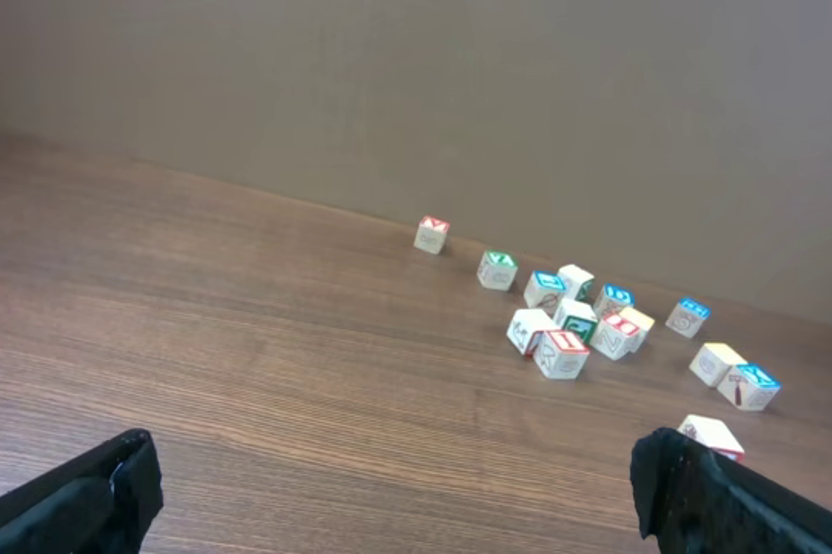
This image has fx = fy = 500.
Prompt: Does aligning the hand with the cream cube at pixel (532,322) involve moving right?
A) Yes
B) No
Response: A)

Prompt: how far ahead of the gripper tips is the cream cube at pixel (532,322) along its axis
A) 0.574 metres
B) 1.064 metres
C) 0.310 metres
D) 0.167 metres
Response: C)

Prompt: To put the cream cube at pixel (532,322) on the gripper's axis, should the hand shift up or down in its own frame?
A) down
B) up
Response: A)

